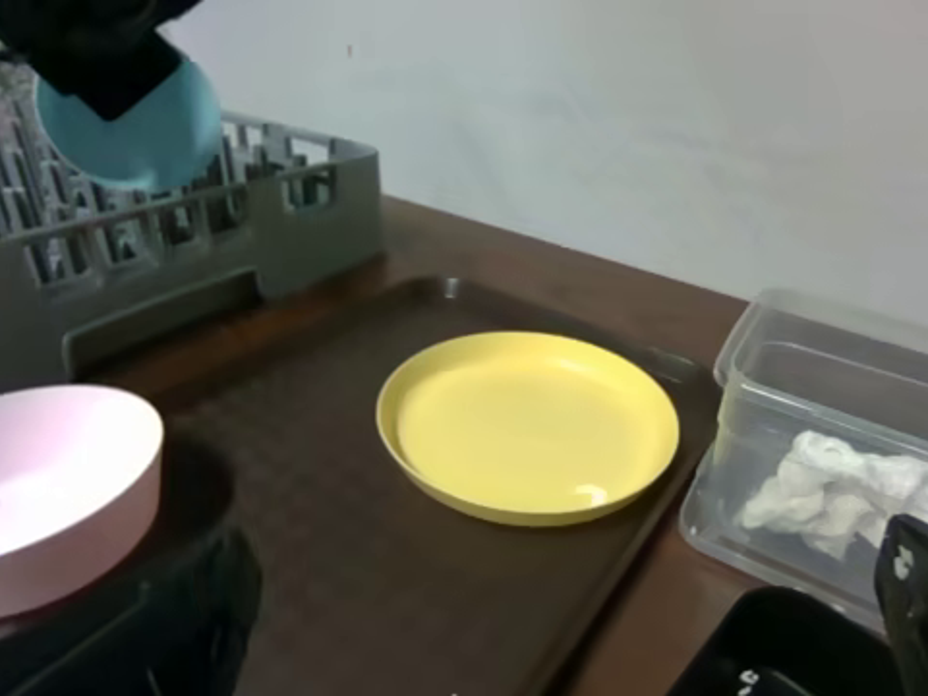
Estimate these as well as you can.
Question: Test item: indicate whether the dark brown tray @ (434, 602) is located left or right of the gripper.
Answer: left

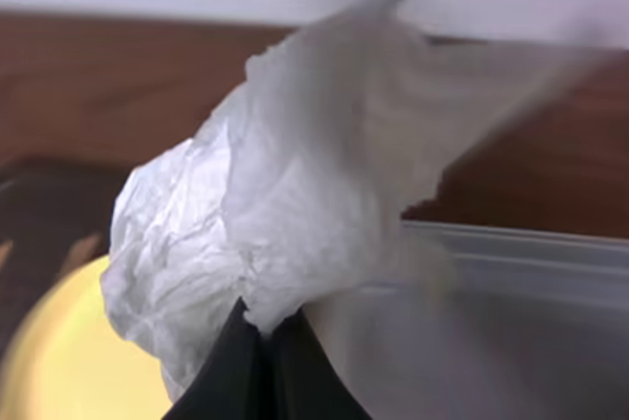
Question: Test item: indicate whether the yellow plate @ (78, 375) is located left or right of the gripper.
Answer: left

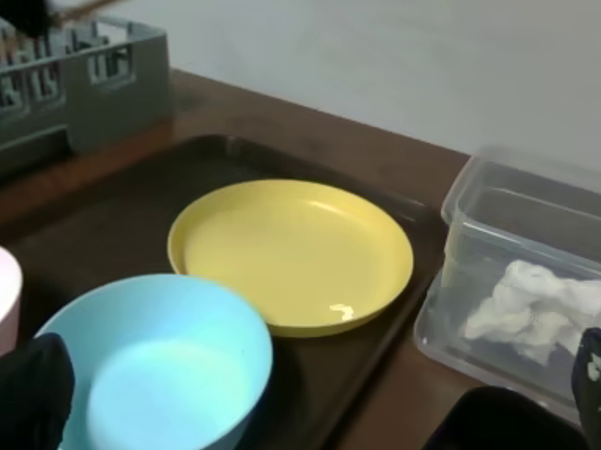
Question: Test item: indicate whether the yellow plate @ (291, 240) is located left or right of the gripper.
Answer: left

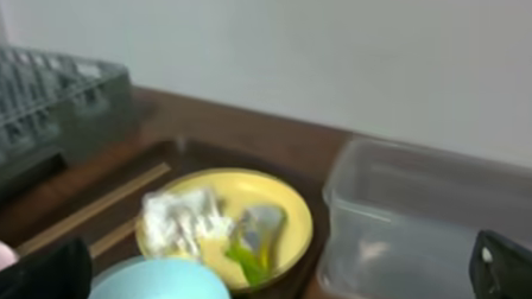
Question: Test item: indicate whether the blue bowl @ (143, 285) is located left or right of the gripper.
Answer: left

